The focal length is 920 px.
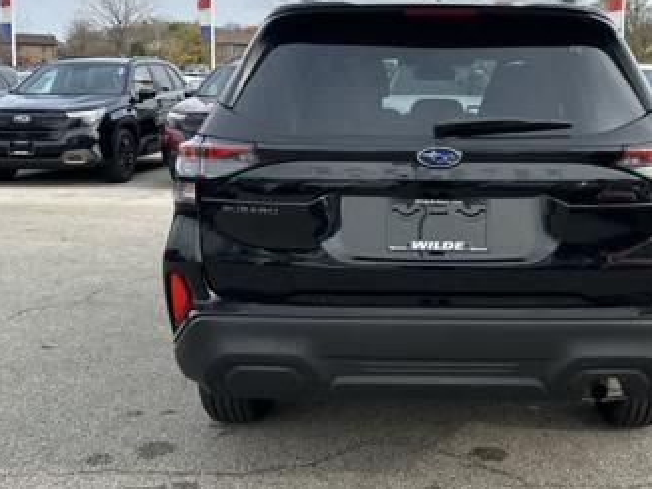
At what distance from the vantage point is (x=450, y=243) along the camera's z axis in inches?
119

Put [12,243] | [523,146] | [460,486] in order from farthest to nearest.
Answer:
[12,243]
[460,486]
[523,146]

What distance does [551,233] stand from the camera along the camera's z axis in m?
2.99

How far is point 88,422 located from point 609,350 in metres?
2.45

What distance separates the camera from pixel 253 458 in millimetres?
3910

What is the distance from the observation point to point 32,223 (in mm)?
9992

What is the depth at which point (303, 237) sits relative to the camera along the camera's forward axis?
10.2 ft

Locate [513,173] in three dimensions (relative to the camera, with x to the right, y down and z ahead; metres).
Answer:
(0.62, -0.23, 2.97)

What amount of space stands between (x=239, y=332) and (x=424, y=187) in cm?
79

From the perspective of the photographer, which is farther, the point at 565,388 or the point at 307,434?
the point at 307,434

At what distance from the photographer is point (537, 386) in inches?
120

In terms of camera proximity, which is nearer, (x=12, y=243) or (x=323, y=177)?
(x=323, y=177)

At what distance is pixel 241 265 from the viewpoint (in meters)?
3.19

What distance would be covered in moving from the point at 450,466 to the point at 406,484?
23 centimetres

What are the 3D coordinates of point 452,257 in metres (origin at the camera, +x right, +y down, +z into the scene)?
(0.42, 0.04, 3.04)

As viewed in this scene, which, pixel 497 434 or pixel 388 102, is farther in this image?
pixel 497 434

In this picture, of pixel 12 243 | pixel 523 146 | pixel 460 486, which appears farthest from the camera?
pixel 12 243

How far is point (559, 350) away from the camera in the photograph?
300cm

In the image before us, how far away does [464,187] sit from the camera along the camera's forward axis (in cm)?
299

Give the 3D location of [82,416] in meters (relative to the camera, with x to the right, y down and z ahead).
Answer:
(-1.10, 0.78, 4.43)

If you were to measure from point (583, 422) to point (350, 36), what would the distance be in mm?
2058

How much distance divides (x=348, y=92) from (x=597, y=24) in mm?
934

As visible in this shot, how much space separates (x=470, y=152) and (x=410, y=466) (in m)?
1.44
